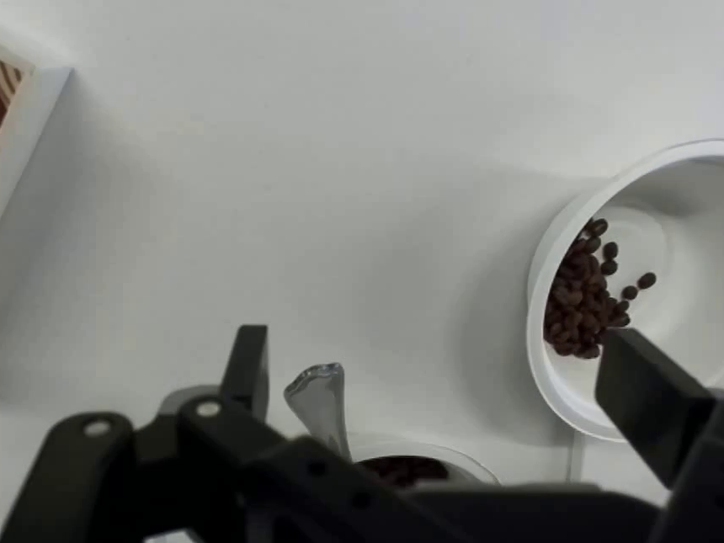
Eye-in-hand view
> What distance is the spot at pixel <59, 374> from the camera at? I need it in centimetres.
Estimated at 28.9 centimetres.
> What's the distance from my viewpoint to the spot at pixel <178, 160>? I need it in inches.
It's roughly 10.7 inches from the lens.
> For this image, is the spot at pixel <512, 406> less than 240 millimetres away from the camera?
No
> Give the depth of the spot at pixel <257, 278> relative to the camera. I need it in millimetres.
301 millimetres.
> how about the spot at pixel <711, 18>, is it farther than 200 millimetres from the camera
Yes
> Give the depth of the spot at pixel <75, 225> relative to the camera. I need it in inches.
10.6 inches, roughly.
